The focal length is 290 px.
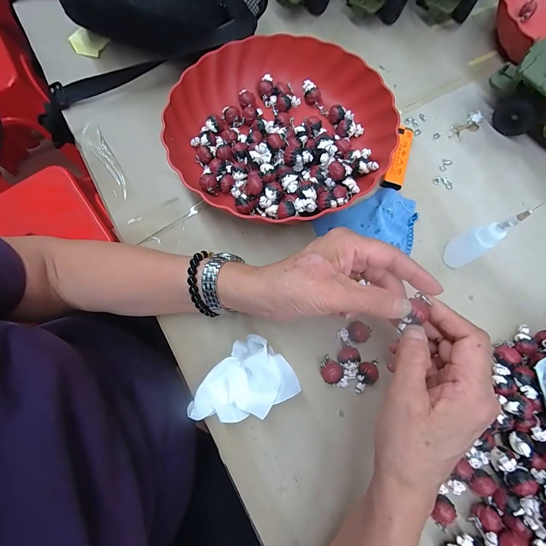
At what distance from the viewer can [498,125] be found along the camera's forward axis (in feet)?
1.19

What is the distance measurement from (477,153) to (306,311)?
320mm

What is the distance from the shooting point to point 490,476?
249mm

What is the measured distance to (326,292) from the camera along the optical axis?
0.21 m

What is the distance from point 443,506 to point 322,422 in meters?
0.11

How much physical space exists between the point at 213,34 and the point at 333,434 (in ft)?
1.52

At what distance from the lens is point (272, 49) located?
0.35 meters

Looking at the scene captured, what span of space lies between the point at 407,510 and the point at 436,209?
0.29 m

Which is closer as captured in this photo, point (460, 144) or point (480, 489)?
point (480, 489)

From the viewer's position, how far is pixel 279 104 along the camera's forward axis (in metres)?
0.36

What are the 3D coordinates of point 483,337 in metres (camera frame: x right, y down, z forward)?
(0.139, 0.042, 0.193)

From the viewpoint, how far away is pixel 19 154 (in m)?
1.16

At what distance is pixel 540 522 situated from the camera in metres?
0.22

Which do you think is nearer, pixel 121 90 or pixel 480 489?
pixel 480 489

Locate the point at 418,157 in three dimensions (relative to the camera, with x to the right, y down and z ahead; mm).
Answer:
(175, -139, 352)

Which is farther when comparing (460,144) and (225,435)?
(460,144)

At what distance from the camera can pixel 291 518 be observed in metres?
0.26

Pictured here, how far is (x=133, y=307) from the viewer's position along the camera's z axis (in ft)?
0.94

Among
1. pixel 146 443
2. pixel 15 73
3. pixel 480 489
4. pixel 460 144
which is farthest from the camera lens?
pixel 15 73

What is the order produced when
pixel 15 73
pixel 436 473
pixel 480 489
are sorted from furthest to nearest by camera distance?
pixel 15 73 → pixel 480 489 → pixel 436 473

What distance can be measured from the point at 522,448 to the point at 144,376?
1.249 ft

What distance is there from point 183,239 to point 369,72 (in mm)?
284

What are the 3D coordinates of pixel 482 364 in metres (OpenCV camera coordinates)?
(0.132, 0.058, 0.184)
